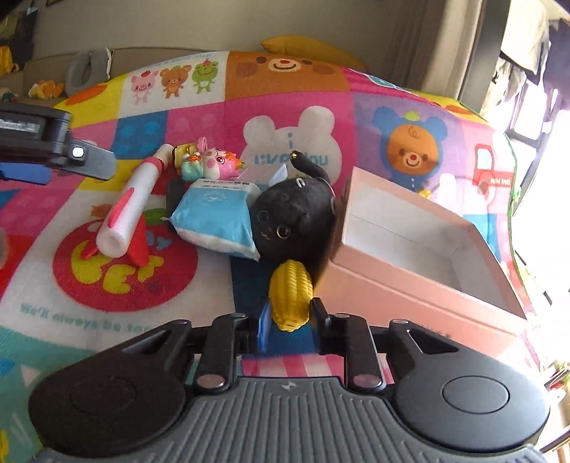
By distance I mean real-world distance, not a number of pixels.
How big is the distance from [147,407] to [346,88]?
43.1cm

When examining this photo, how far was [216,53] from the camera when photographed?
37.8 centimetres

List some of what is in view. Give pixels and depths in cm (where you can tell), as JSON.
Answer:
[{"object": "black plush", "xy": [296, 224], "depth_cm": 20.5}, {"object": "yellow corn toy", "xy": [290, 292], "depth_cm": 13.8}, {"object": "white-and-red foam rocket", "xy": [125, 217]}, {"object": "open pink box", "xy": [392, 303], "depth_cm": 17.6}, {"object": "pink squishy toy", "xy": [210, 164], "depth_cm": 27.3}, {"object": "blue tissue pack", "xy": [217, 217], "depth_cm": 19.2}]

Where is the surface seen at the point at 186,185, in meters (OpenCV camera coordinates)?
(-0.113, -0.061, 0.272)

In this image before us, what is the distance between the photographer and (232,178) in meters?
0.291

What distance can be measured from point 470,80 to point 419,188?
2.331ft

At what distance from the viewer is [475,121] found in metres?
0.377

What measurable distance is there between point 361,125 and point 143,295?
1.157 ft

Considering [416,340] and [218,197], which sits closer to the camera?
[416,340]

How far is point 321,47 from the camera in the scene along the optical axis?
78.0 centimetres

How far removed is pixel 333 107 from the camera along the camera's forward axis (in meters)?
0.355

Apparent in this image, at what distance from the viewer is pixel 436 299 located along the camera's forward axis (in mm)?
166

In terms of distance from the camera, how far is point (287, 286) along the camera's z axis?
0.142 meters

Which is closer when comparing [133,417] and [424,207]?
[133,417]

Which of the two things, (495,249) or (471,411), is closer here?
(471,411)

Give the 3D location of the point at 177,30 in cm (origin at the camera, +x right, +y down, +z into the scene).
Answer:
(-55.5, -104.3, 91.2)

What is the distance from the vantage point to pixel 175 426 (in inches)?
1.57

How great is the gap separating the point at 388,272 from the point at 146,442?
0.162 m
